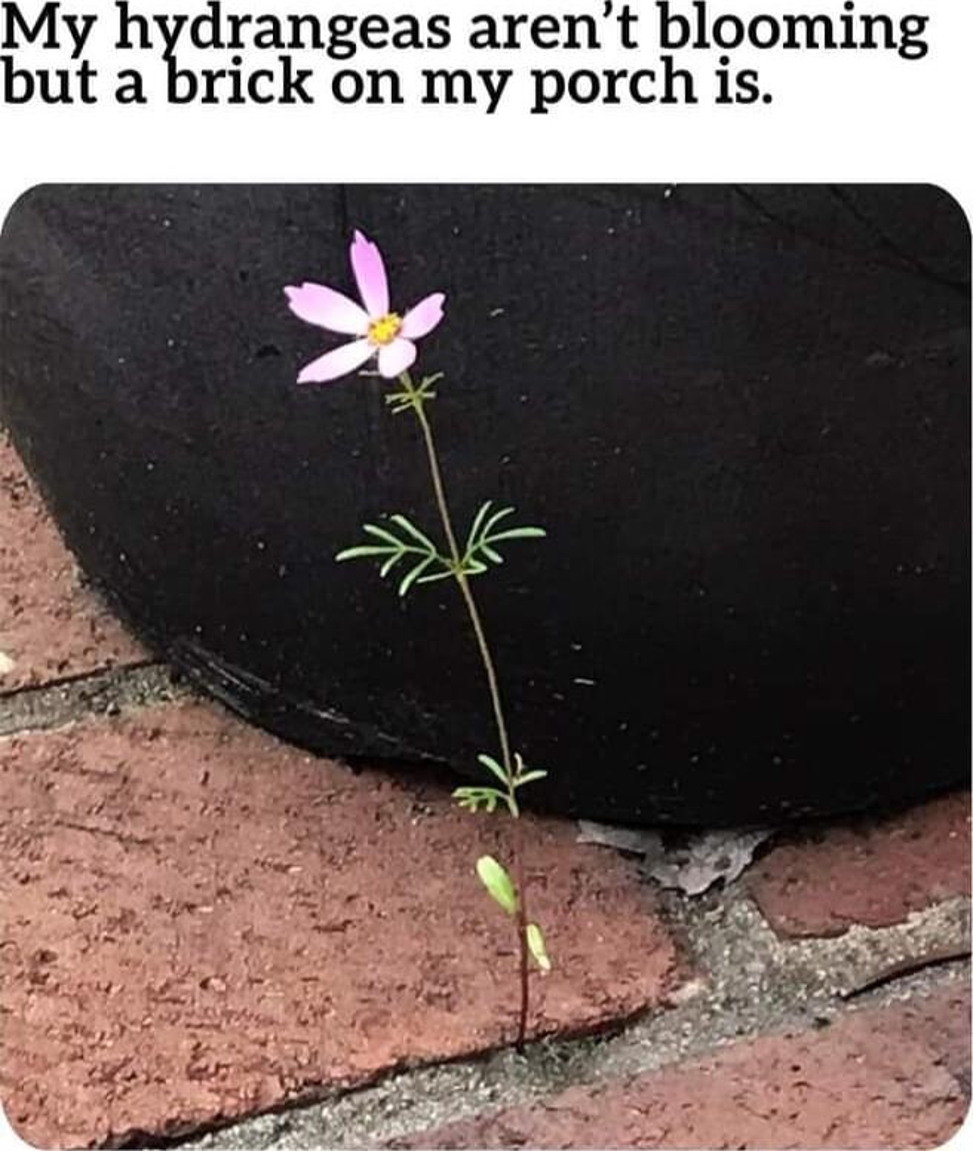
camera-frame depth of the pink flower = 64.3cm
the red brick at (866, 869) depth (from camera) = 72.3cm
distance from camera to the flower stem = 68.9cm
